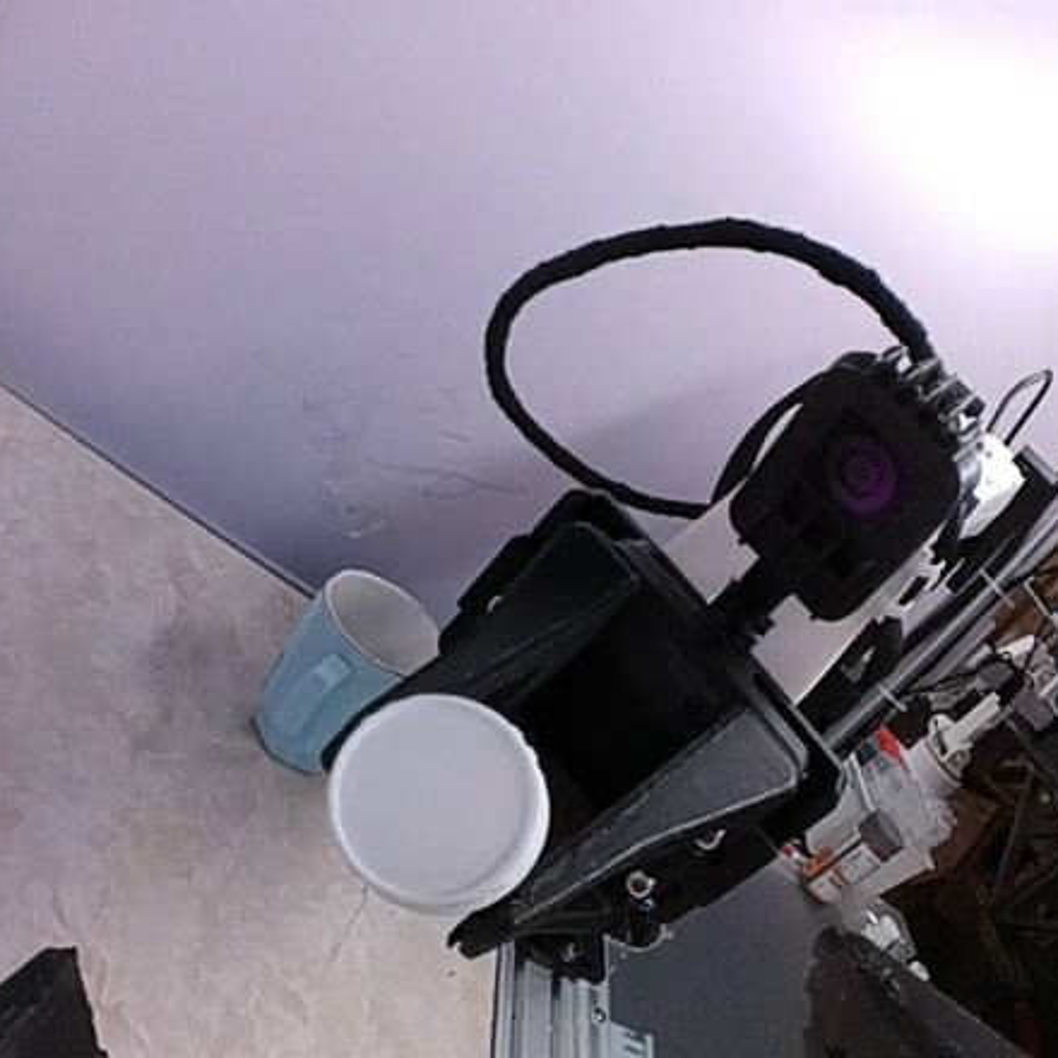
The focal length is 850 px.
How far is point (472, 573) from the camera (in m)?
0.74
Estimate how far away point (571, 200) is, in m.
0.59
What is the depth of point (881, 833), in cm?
76.6
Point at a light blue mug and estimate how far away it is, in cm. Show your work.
Pixel: (376, 611)
Edge pixels: (262, 739), (407, 594)
Size in pixels = √((407 − 262)² + (739 − 594)²) = 205 px
Real size ≈ 12.5 cm
Depth = focal length × real size / size in pixels = 850 × 12.5 / 205 = 51.8 cm
